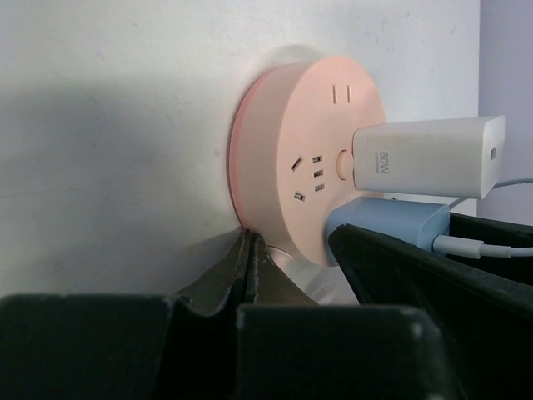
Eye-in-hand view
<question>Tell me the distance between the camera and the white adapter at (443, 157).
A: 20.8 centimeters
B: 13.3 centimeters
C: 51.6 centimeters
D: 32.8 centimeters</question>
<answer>B</answer>
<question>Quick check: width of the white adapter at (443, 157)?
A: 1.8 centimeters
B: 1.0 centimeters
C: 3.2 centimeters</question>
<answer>C</answer>
